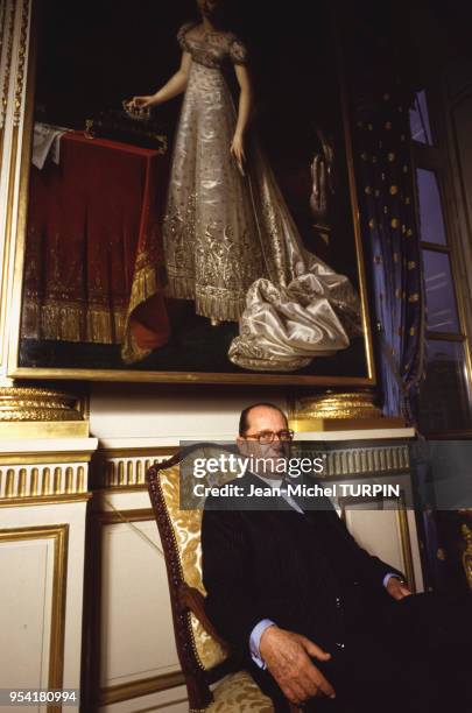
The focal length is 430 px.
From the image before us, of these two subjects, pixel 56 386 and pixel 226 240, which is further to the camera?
pixel 226 240

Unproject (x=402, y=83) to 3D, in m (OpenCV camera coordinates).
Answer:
(1.12, -1.83, 2.85)

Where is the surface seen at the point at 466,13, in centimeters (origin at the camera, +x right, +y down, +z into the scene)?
(172, -256, 317)

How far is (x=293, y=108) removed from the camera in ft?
7.80

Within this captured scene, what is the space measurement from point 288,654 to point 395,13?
12.8 ft

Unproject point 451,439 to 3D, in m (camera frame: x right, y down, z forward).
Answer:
(1.39, 0.54, 2.73)

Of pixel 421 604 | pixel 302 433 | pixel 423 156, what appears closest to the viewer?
pixel 421 604

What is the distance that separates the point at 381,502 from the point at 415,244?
154 centimetres

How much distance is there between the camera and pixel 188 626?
122cm

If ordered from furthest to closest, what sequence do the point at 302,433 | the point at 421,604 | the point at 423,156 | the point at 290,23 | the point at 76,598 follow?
the point at 423,156, the point at 290,23, the point at 302,433, the point at 76,598, the point at 421,604

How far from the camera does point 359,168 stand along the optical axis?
8.75ft

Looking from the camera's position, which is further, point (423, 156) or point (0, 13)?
point (423, 156)

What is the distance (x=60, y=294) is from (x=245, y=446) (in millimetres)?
922

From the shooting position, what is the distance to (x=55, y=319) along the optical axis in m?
1.62

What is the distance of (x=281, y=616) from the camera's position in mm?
1129

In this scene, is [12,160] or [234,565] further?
[12,160]

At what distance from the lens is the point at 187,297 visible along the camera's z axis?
190 centimetres

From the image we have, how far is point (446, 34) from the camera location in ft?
10.9

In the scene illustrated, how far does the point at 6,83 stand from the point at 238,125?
1.05m

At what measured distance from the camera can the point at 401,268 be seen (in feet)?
8.29

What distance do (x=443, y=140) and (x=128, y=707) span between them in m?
4.08

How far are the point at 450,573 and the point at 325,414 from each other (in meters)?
1.10

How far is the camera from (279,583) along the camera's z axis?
1.21 metres
